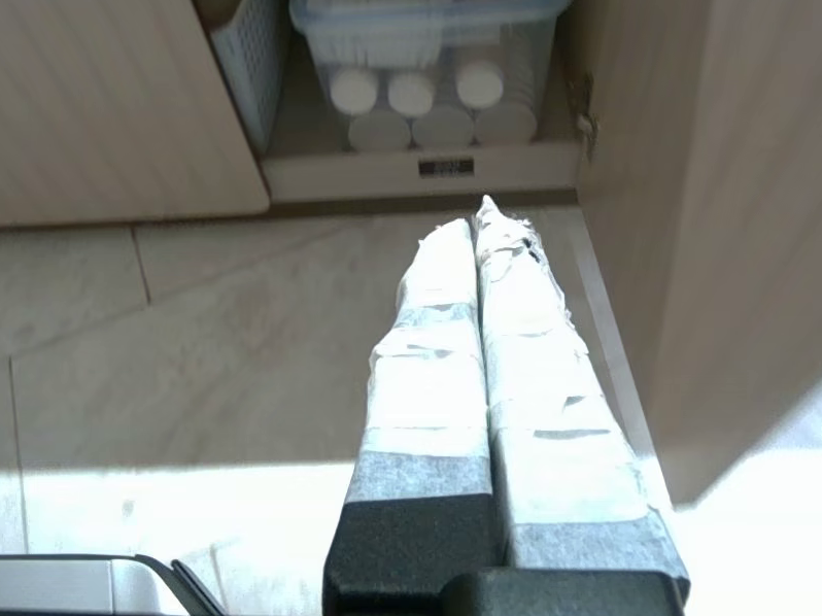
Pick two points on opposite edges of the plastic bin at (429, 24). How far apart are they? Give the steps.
Real size ≈ 28.1 cm
Edges: (295, 24), (553, 24)
Apparent size = 553 - 295 = 258 px
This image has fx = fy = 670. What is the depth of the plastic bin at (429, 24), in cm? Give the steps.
Distance = focal length · real size / apparent size = 670 · 28.1 / 258 = 73.0 cm
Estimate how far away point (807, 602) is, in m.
0.635
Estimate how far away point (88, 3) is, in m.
0.630
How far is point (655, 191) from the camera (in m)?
0.584
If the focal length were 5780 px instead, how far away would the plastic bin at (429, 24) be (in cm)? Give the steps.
Distance = focal length · real size / apparent size = 5780 · 28.1 / 258 = 629.5 cm
